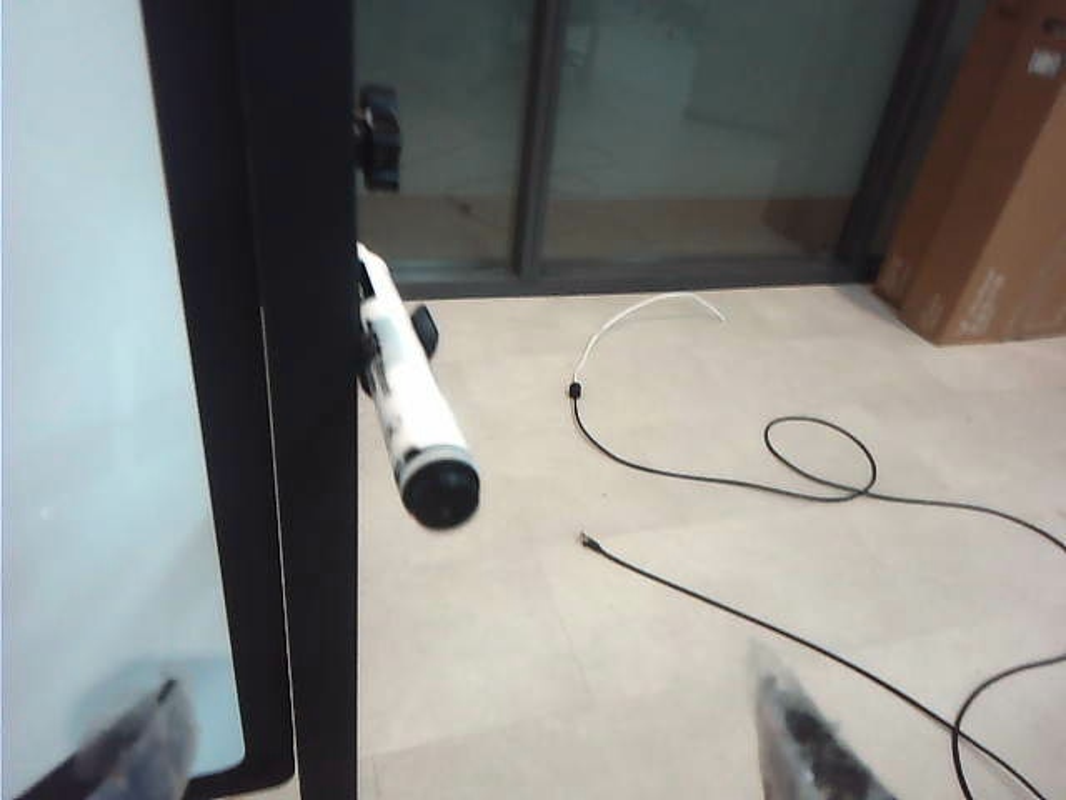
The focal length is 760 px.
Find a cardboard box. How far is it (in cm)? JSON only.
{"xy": [991, 185], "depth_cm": 196.9}
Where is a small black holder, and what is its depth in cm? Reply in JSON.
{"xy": [425, 327], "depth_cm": 20.6}
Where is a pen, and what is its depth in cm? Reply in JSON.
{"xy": [403, 392], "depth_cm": 16.4}
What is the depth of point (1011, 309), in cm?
217.4
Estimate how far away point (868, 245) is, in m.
2.359
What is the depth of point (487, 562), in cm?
125.2
